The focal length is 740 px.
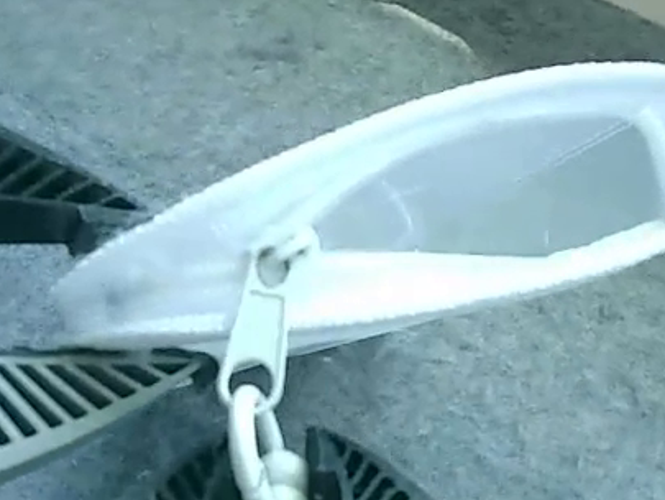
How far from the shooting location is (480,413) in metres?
0.304

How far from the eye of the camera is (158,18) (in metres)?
0.433

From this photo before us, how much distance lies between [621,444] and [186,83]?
279 mm

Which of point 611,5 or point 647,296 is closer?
point 647,296

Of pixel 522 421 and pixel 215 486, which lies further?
pixel 522 421

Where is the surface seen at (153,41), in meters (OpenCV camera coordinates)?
(-0.099, -0.115, 0.422)

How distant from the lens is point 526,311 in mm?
336

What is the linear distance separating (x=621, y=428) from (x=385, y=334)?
0.345 feet

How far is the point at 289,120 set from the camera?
393 millimetres

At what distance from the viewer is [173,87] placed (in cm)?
40.1

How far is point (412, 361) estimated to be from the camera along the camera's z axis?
1.038ft

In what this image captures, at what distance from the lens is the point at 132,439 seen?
11.39 inches

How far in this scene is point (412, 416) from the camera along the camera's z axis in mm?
301

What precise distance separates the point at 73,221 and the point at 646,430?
0.812 feet

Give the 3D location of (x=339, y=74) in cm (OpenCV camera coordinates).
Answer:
(0.4, -9.6, 41.6)

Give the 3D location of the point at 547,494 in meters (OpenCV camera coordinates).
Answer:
(0.084, 0.095, 0.285)

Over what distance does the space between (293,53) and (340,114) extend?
5.2 centimetres

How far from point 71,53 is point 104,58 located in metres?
0.018

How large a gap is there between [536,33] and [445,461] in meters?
0.271

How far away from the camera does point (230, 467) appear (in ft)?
0.350

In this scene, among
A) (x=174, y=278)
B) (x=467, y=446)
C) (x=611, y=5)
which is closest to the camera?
(x=174, y=278)

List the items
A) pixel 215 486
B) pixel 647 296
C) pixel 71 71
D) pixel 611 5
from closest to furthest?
pixel 215 486, pixel 647 296, pixel 71 71, pixel 611 5
